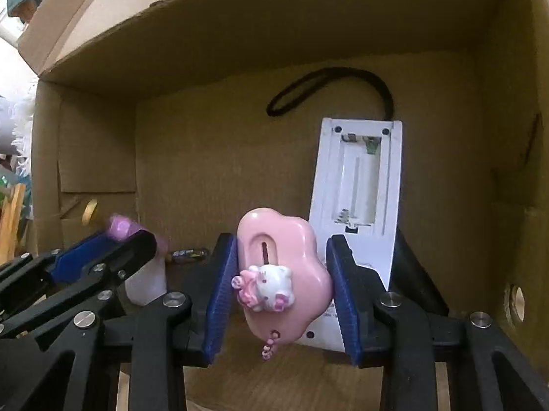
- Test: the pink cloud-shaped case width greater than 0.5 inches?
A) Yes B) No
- A
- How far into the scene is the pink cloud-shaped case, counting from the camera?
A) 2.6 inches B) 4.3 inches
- B
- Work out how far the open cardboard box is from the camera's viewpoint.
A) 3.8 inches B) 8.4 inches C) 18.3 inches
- A
